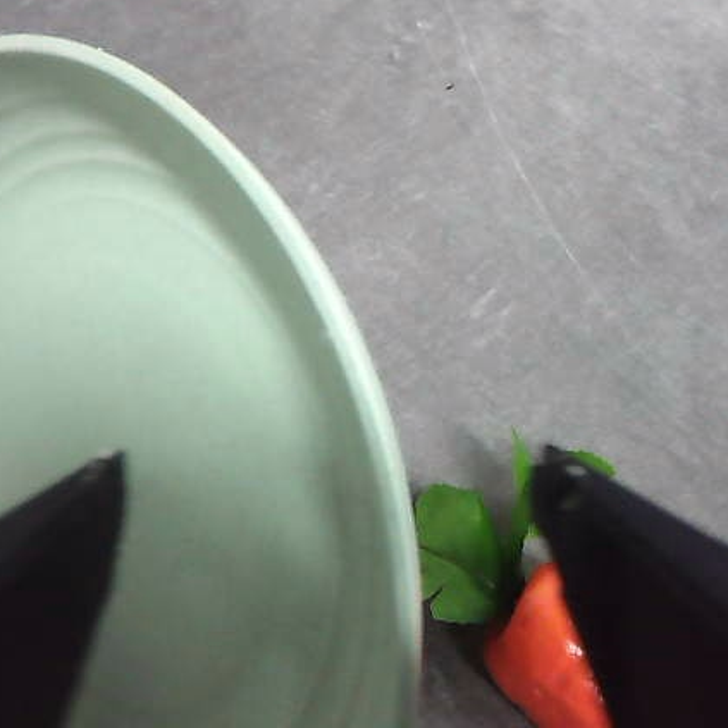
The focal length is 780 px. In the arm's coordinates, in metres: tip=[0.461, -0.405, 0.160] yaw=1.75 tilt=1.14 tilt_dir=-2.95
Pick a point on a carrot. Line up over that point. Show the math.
Carrot: pixel (542, 670)
Spot straight below the gripper: (334, 527)
Gap right in the picture ≈ 0.053 m
Gap up in the picture ≈ 0.008 m (measured parallel to the ground, though from here the point appears below the landing spot)
Picture right, in the arm's axes = (cos(yaw), sin(yaw)) = (cos(1.75), sin(1.75)) = (-0.178, 0.984)
Picture up, in the arm's axes = (-sin(yaw), cos(yaw)) = (-0.984, -0.178)
Move = gap right × picture right + gap up × picture up = 0.053 × (-0.178, 0.984) + 0.008 × (-0.984, -0.178) = (-0.017, 0.051) m
Goal = tip + move = (0.461, -0.405) + (-0.017, 0.051) = (0.444, -0.354) m
Distance to move = √((-0.017)² + 0.051²) = 0.054 m
Already lined up (within 0.02 m)? 0.054 ≥ 0.02, so no
